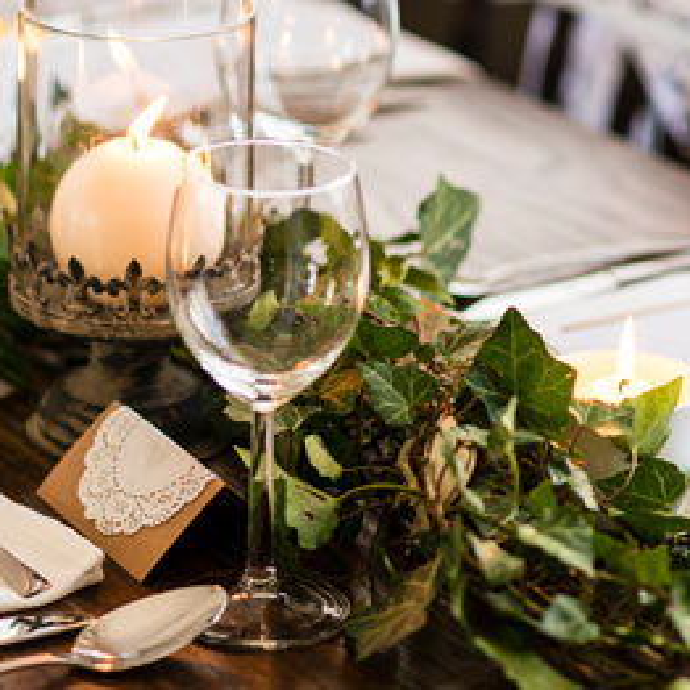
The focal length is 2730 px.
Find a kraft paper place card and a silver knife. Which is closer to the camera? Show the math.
Kraft paper place card: pixel (130, 488), depth ≈ 102.7 cm
Silver knife: pixel (630, 275), depth ≈ 125.3 cm
Compare the depths: 102.7 < 125.3
Closer to the camera: kraft paper place card
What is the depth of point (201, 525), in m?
1.023
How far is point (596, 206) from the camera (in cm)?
137.0
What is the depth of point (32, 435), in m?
1.115
